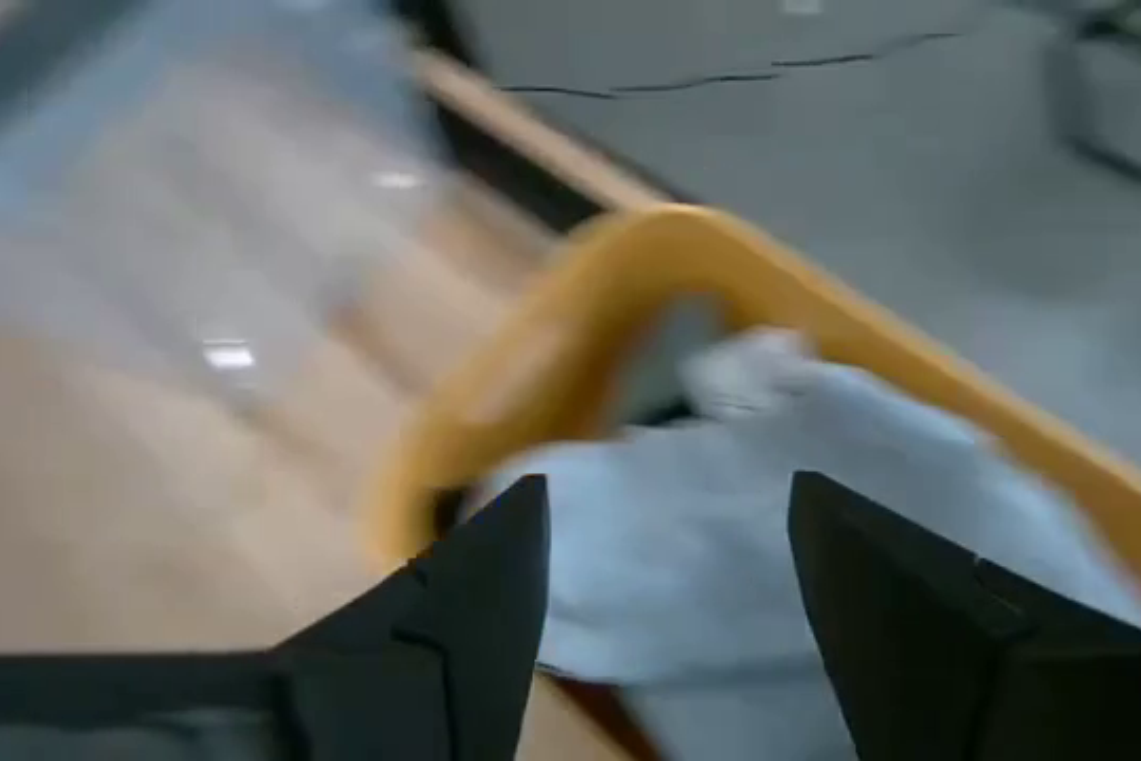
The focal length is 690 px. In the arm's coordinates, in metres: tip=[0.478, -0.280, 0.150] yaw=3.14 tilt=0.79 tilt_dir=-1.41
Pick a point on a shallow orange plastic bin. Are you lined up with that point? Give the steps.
Shallow orange plastic bin: pixel (525, 398)
Going straight down, the gripper lands at: (699, 564)
Offset right in the image ≈ -0.055 m
Offset up in the image ≈ 0.058 m
Image right, in the arm's axes = (cos(yaw), sin(yaw)) = (cos(3.14), sin(3.14)) = (-1.000, 0.002)
Image up, in the arm's axes = (-sin(yaw), cos(yaw)) = (-0.002, -1.000)
Move = offset right * image right + offset up * image up = -0.055 * (-1.000, 0.002) + 0.058 * (-0.002, -1.000) = (0.055, -0.058) m
New position = tip + move = (0.478, -0.280) + (0.055, -0.058) = (0.533, -0.338) m
Distance to move = sqrt(0.055^2 + (-0.058)^2) = 0.080 m
Lined up (within 0.02 m)? 0.080 >= 0.02, so no
